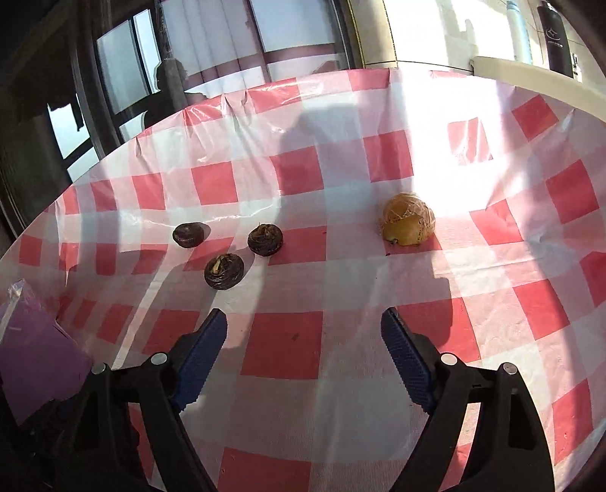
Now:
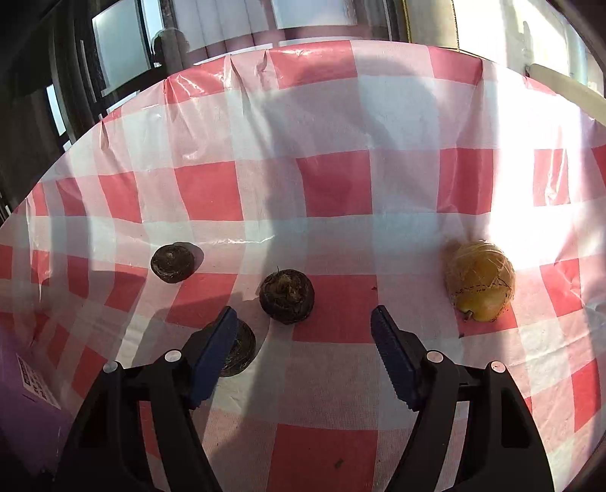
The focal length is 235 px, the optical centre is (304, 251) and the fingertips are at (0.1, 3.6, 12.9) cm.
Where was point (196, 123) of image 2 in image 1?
[205, 138]
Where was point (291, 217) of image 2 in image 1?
[270, 197]
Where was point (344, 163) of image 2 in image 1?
[300, 156]
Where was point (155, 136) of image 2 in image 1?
[177, 147]
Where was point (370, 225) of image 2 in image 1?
[323, 196]
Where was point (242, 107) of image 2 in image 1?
[234, 126]
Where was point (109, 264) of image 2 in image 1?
[135, 245]
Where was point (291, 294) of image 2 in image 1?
[266, 234]
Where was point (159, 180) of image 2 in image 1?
[179, 178]
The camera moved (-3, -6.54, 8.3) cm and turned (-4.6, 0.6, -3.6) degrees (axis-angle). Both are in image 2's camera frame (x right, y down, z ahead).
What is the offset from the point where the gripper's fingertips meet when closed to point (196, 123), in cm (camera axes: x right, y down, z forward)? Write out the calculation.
Same point in image 1: (205, 138)
Lens distortion: too large to triangulate
Depth by eye ≈ 14.6 cm
Right of the camera ≈ -8.3 cm
Down from the camera ≈ -9.8 cm
Offset = (right, down, depth) - fingertips = (-8.3, -9.8, 14.6) - (0.1, 3.6, 12.9) = (-8.4, -13.4, 1.7) cm
Between the fingers? no
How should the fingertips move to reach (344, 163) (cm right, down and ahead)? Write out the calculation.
Same point in image 1: (300, 156)
Lens distortion: small
With the camera's turn undone = (300, 156) rotated by (4.6, -0.6, 3.6) degrees = (304, 133)
Disparity in x = 304 - 344 = -40 px
Pixels from centre = 304 - 304 = 0 px
Depth = (focal length * move right - pixels from centre * move ahead) / disparity = (235 * (-3) - 0 * 8.3) / (-40) = (-705 - 0) / (-40) = -705 / (-40) = 17.6 cm
Right of the camera ≈ 3.2 cm
Down from the camera ≈ -7.0 cm
Offset = (right, down, depth) - fingertips = (3.2, -7.0, 17.6) - (0.1, 3.6, 12.9) = (3.1, -10.6, 4.7) cm
Between the fingers? no
